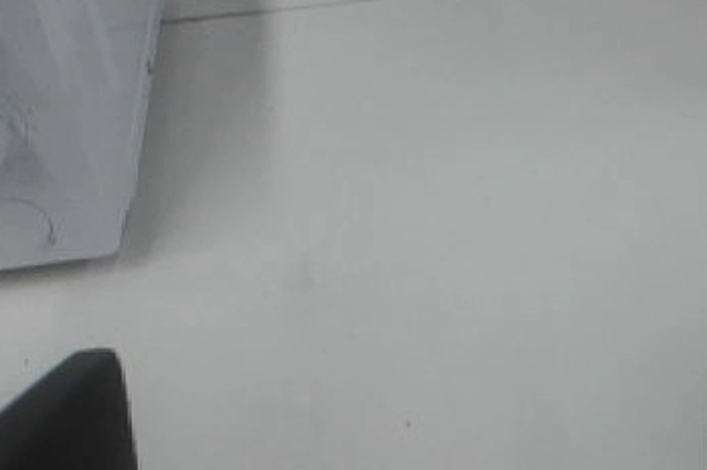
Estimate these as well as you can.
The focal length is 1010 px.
Operator: After going 70 centimetres forward, am I still short of the small round button at (13, 225)? Return a boolean.
Robot: false
Operator: Looking down from my wrist, is the small round button at (13, 225) off to my left? Return a boolean.
Robot: true
